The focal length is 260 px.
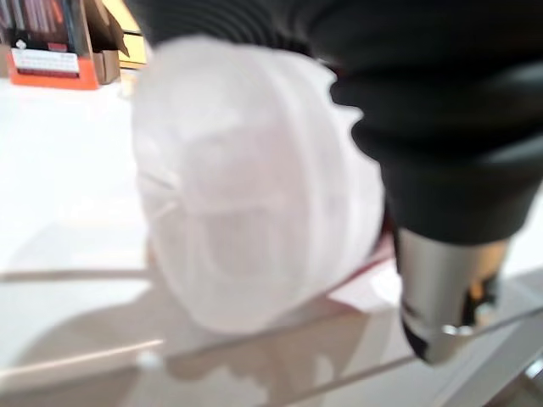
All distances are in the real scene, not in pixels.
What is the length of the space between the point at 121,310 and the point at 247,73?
0.286ft

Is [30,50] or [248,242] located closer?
[248,242]

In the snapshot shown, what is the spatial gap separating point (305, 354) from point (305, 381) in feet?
0.070

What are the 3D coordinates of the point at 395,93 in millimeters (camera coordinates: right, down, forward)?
(21, -22, 48)

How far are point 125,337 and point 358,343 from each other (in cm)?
8.9

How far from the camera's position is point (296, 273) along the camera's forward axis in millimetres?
84

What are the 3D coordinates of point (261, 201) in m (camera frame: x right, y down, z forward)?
(-0.004, -0.005, 0.076)

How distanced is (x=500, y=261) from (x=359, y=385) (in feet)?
0.355

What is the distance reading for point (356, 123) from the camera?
0.061 m

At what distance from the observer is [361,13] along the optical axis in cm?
4.5

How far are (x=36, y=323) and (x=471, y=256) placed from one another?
0.407 feet

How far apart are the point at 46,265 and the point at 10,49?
410 mm

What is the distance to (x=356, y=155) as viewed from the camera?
0.077 m

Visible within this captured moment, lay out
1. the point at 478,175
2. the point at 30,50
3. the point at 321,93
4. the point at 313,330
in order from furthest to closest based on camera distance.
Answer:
the point at 30,50, the point at 313,330, the point at 321,93, the point at 478,175

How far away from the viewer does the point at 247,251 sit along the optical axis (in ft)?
0.277

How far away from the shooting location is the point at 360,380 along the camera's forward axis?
0.135 meters

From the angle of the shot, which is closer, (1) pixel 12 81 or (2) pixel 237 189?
(2) pixel 237 189

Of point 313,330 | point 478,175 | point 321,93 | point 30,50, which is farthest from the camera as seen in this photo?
point 30,50

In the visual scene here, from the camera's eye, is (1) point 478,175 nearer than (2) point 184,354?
Yes

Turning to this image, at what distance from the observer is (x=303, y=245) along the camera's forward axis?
7.9 centimetres

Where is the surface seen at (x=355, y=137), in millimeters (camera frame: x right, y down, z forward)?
(19, -19, 62)

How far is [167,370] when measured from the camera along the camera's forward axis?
3.28 inches

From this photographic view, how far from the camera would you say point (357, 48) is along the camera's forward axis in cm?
4.9
